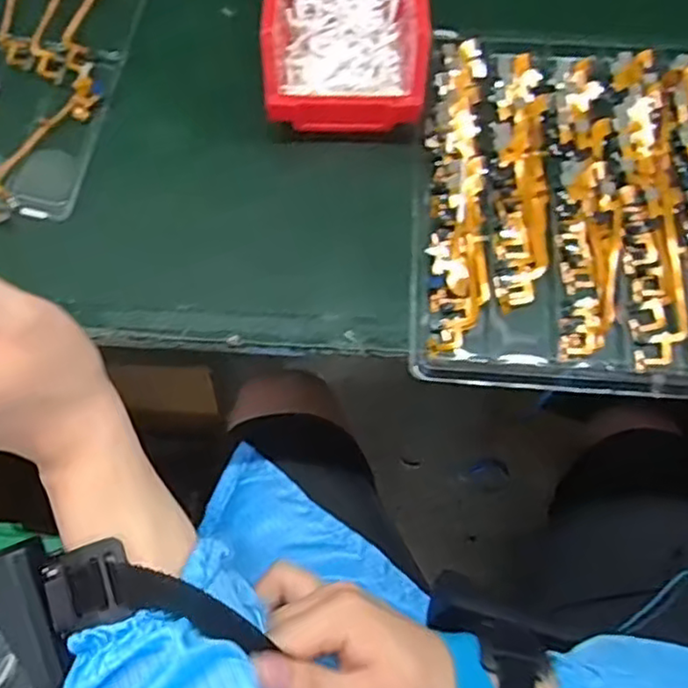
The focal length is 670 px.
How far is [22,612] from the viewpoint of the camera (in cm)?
29.8

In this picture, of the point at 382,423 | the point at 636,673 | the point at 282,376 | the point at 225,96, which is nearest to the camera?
the point at 636,673

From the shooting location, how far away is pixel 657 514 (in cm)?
64.1

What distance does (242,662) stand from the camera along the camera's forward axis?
27.6cm

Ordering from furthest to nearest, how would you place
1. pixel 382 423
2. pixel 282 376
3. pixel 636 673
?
pixel 382 423
pixel 282 376
pixel 636 673

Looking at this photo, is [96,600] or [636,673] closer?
[96,600]

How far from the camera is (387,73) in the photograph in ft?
1.65

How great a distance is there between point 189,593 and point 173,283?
8.68 inches

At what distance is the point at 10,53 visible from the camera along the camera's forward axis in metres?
0.51

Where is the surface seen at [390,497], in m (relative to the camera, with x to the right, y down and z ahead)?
(0.079, 0.272, 1.162)

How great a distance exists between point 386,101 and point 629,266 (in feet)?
0.64

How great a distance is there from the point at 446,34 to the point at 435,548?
84.4cm

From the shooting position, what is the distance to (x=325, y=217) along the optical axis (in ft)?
1.48

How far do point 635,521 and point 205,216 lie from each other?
1.599 feet

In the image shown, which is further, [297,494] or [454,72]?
[297,494]

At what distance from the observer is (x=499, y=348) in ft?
1.42

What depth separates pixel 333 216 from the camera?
45.4 centimetres

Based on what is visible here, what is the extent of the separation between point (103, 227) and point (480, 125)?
0.897ft

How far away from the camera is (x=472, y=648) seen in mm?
335

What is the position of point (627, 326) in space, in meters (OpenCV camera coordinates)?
(0.182, -0.009, 0.442)

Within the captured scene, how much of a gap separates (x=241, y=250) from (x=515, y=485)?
749 millimetres

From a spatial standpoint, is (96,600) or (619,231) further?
(619,231)

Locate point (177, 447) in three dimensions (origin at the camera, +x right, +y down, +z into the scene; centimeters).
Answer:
(-25.1, 15.7, 98.1)
